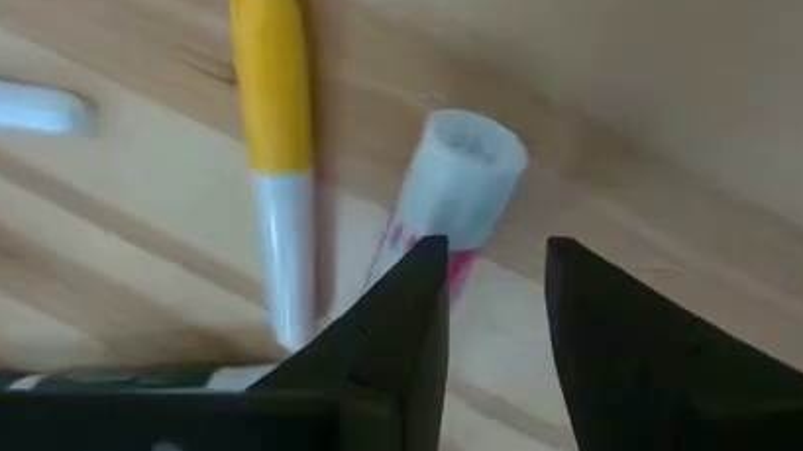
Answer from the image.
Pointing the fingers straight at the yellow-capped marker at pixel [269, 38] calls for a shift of 4 cm left and 4 cm up.
